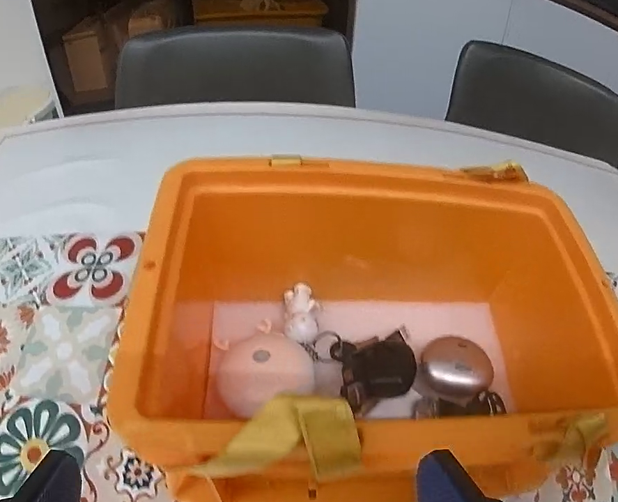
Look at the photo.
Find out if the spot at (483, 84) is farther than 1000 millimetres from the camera No.
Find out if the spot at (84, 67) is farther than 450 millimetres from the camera Yes.
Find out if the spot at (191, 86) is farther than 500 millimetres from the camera Yes.
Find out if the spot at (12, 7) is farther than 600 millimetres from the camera Yes.
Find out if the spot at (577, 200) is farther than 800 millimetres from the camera No.
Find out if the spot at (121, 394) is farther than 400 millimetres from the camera No.
